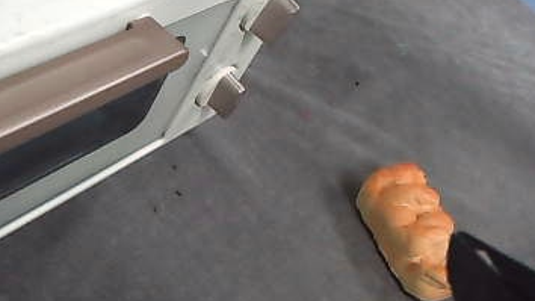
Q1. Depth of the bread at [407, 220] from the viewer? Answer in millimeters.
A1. 508 millimeters

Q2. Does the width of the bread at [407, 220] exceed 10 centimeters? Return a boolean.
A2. false

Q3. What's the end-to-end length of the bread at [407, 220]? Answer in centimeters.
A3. 10.4 centimeters

